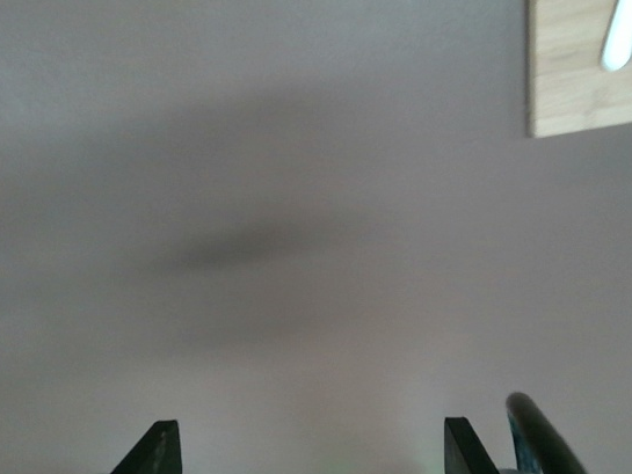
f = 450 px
To touch the wooden cutting board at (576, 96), the robot must shift its gripper 22 centimetres right, 18 centimetres up and 25 centimetres forward.
